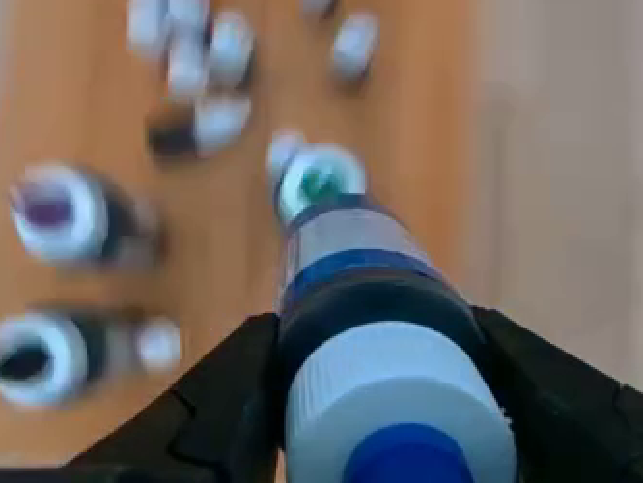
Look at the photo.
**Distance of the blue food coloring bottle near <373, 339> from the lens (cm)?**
Around 7.9cm.

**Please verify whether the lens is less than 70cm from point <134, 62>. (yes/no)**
Yes.

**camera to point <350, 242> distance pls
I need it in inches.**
4.3in from the camera.

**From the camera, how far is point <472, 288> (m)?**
Roughly 0.309m.

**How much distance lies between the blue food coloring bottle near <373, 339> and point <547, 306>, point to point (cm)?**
About 25.3cm apart.

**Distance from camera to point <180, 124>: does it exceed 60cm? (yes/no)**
No.

